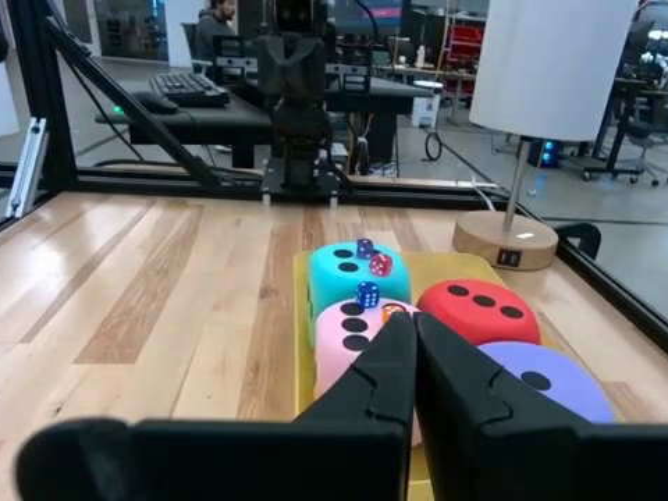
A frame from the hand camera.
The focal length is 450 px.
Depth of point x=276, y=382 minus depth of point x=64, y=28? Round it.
-29cm.
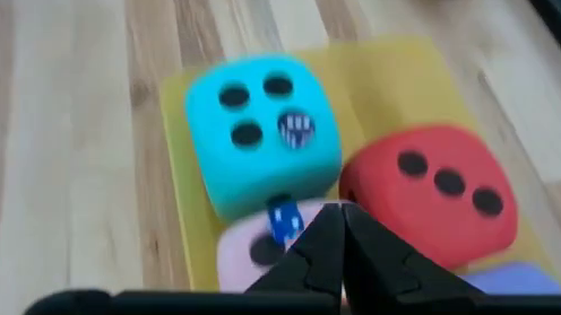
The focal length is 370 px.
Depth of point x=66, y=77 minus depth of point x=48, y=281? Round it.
7cm.
